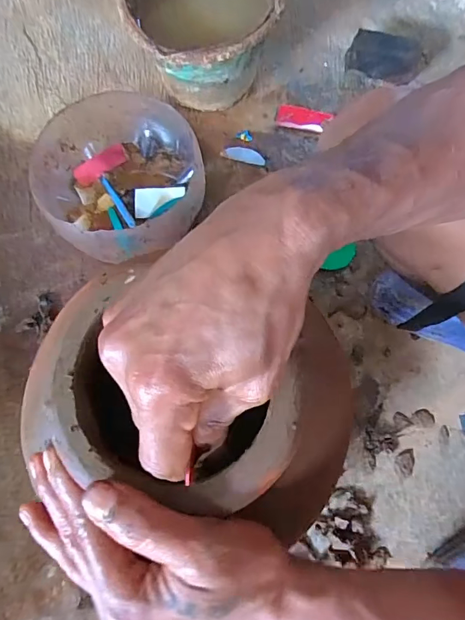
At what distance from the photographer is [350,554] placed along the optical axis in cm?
55.5

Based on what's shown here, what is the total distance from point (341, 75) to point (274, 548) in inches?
32.40

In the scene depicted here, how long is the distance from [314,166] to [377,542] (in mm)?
543

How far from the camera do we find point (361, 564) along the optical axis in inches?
21.74

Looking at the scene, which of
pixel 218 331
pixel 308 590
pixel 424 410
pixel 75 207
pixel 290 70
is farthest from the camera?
pixel 290 70

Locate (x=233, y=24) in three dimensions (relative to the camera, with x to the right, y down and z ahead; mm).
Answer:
(2, -483, 732)

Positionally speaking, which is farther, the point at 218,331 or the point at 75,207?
the point at 75,207

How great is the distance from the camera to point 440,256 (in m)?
0.370

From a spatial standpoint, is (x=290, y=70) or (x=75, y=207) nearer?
(x=75, y=207)

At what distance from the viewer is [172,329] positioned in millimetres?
176

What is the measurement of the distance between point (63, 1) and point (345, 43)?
1.858ft

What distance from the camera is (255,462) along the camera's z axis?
0.223m

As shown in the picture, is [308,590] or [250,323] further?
[308,590]

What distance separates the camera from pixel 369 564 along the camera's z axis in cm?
55.2

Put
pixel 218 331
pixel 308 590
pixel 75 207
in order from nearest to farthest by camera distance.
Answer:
pixel 218 331, pixel 308 590, pixel 75 207

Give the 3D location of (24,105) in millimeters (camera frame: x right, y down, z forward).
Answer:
(-390, -384, 814)

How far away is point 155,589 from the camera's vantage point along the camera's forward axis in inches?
8.08

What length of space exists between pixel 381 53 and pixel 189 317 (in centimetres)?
79.5

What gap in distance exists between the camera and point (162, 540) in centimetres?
19.9

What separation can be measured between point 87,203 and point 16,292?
18.4 centimetres

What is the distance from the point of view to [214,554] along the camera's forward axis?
200mm

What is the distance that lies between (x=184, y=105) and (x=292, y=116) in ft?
0.639

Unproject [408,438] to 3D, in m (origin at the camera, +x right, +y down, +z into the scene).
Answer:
(0.247, 0.180, 0.608)
